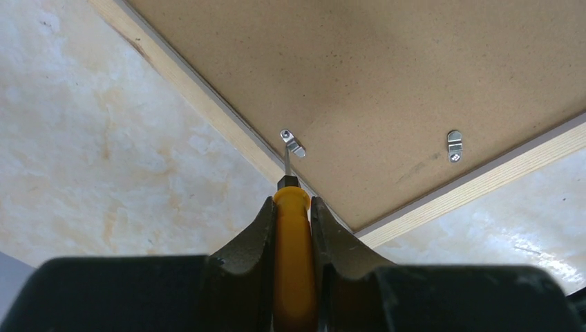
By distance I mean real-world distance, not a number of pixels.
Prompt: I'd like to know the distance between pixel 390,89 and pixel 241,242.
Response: 139mm.

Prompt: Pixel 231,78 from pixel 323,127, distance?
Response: 71mm.

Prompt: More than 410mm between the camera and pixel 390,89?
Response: No.

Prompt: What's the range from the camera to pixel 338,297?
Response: 62mm.

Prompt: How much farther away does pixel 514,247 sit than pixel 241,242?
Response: 137mm.

